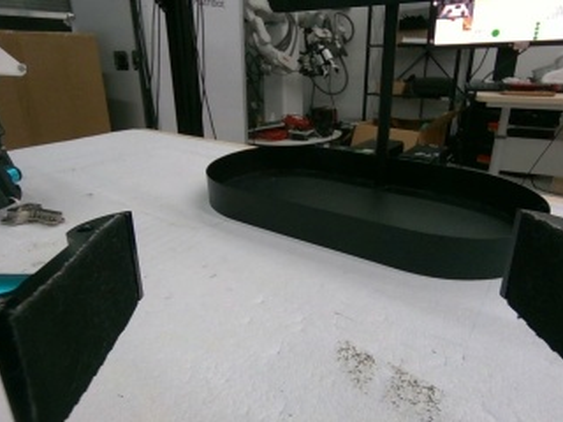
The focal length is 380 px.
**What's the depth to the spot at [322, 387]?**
Roughly 166 mm.

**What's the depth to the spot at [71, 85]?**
Roughly 1876 mm.

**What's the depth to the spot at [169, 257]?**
Roughly 272 mm.

